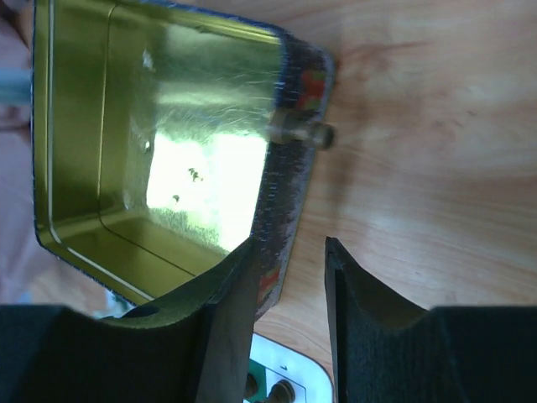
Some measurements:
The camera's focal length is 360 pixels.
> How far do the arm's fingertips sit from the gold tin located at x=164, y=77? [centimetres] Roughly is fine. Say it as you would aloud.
Sixteen centimetres.
